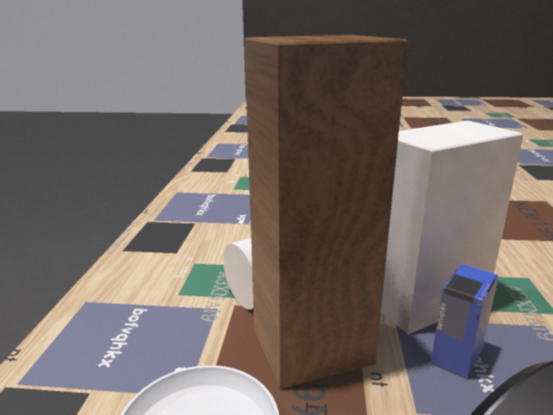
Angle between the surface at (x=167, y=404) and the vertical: 90 degrees
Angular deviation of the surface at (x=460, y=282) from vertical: 90 degrees
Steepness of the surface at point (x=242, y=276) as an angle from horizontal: 90 degrees
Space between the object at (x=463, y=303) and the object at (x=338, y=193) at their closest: 3.0 cm
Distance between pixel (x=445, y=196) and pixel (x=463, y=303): 5.6 cm
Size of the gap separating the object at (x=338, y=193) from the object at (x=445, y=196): 2.5 cm
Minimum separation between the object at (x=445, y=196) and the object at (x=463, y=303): 1.2 cm
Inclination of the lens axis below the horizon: 23 degrees
